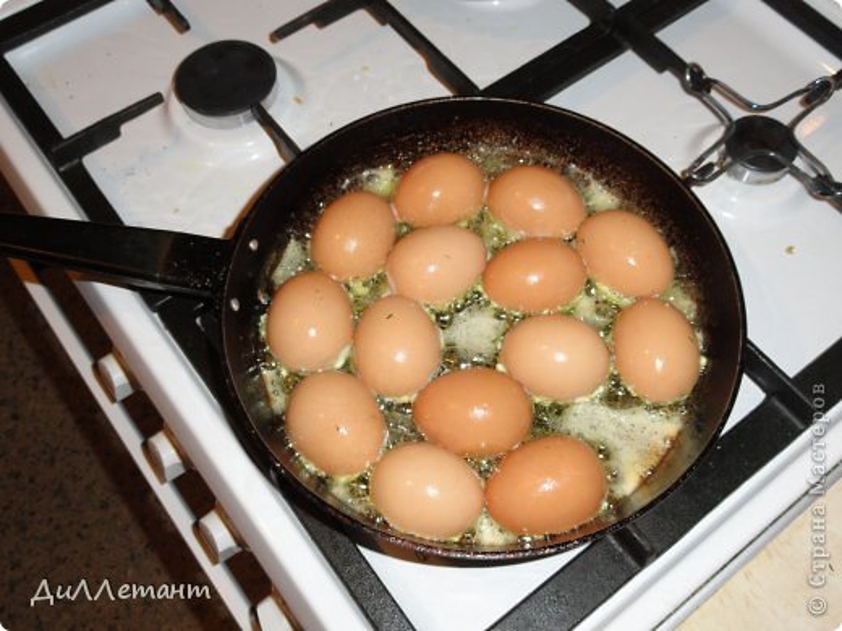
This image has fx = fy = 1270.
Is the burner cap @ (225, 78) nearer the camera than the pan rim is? no
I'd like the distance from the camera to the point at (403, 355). about 64.8 cm
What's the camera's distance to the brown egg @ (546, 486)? about 61.4 cm
